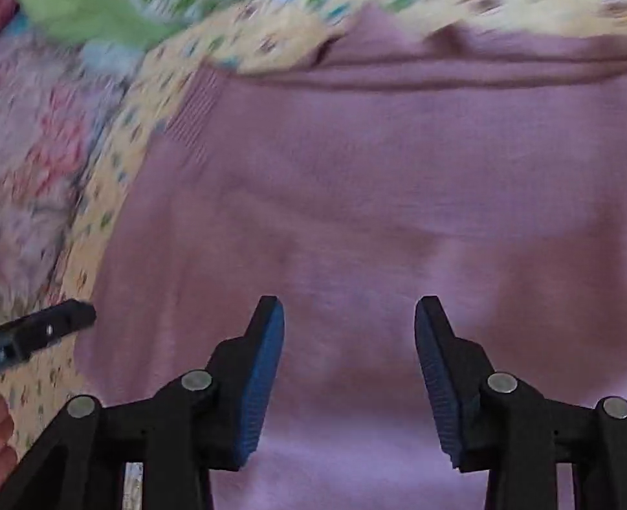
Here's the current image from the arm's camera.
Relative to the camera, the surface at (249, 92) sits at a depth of 276 millimetres.
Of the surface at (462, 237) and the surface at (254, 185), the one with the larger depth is the surface at (254, 185).
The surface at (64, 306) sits 239 millimetres from the camera.
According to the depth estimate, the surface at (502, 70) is 167 millimetres from the camera.
